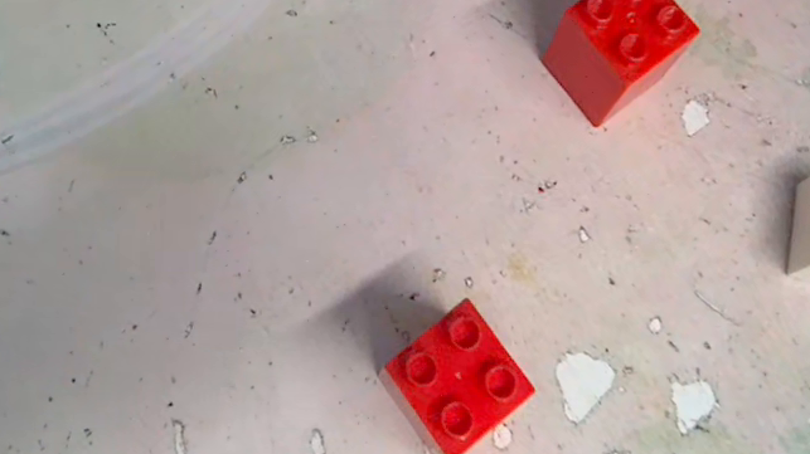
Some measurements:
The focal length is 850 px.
<question>Planning a pinch grasp on the small red brick at 452,371: how wide is it?</question>
<answer>approximately 0.032 m</answer>
<question>What distance separates the small red brick at 452,371 from the camera?</question>
<answer>approximately 0.244 m</answer>
